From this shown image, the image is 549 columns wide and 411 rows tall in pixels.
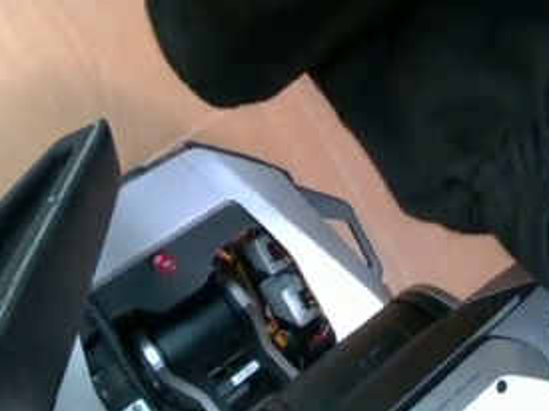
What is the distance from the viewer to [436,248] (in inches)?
55.58

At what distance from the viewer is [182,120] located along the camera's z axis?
1203 mm

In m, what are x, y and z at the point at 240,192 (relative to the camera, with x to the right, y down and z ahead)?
(-0.048, -0.021, 0.967)

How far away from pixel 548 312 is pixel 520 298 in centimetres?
2.1

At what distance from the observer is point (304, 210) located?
102.1 cm

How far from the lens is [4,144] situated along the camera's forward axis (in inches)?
42.95

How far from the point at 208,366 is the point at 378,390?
61.8 centimetres

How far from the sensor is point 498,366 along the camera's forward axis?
35.5 centimetres

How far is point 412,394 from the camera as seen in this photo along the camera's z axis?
0.35 m

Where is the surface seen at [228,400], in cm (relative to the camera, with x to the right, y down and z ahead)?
(-6.1, 26.6, 91.7)

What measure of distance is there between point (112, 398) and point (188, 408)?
0.349 feet

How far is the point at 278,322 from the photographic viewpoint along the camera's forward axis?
1086 millimetres

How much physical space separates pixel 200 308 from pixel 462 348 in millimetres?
678

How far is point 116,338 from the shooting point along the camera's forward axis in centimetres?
91.5

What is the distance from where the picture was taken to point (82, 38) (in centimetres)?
112.9

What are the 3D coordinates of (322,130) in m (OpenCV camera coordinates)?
(0.098, -0.153, 1.311)

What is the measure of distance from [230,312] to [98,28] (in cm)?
54.2

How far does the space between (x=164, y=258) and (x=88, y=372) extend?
187 millimetres
